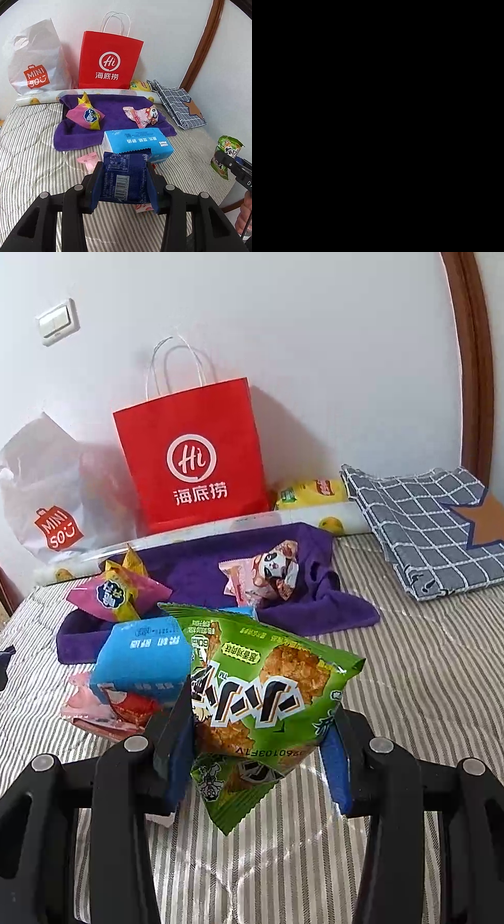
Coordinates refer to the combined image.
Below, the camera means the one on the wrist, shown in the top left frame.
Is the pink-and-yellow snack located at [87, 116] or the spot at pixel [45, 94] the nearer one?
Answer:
pink-and-yellow snack located at [87, 116]
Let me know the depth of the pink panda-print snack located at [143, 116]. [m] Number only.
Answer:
0.382
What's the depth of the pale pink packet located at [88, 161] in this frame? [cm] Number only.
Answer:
23.2
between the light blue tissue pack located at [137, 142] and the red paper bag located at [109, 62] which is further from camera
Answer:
red paper bag
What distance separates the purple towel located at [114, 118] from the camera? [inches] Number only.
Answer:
15.5
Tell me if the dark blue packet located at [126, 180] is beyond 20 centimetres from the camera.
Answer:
No.
